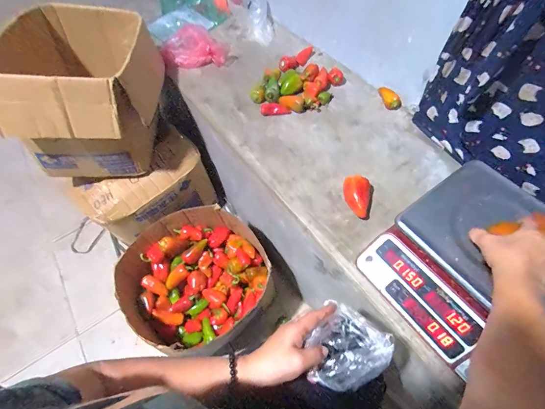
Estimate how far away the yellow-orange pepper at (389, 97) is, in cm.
78.3
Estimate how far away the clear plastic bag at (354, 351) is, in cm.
39.8
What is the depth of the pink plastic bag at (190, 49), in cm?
90.5
